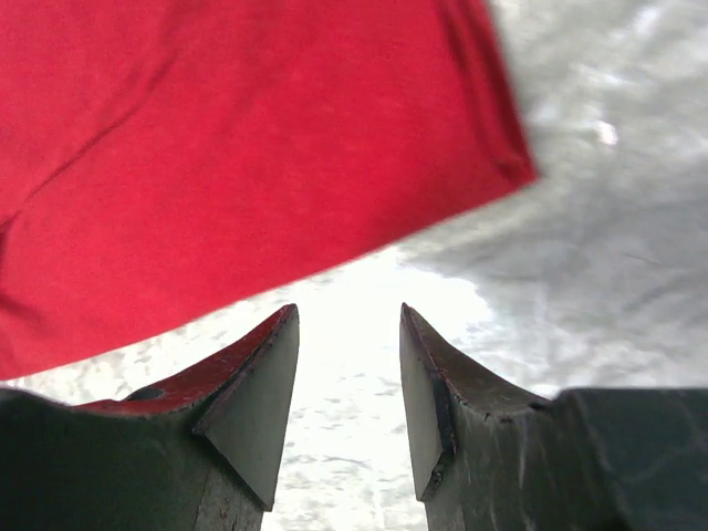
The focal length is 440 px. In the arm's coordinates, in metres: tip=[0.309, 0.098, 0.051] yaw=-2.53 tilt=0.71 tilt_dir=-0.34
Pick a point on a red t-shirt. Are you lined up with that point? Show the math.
Red t-shirt: at (221, 144)
Where the gripper would land if it went straight down: (394, 280)
Gap right in the image ≈ -0.084 m
Gap up in the image ≈ 0.054 m
Image right, in the arm's axes = (cos(yaw), sin(yaw)) = (cos(-2.53), sin(-2.53)) = (-0.819, -0.574)
Image up, in the arm's axes = (-sin(yaw), cos(yaw)) = (0.574, -0.819)
Move = gap right × image right + gap up × image up = -0.084 × (-0.819, -0.574) + 0.054 × (0.574, -0.819) = (0.100, 0.004) m
New position = tip + move = (0.309, 0.098) + (0.100, 0.004) = (0.409, 0.102) m
Length of the move = √(0.100² + 0.004²) = 0.100 m
Lined up (within 0.02 m)? 0.100 ≥ 0.02, so no
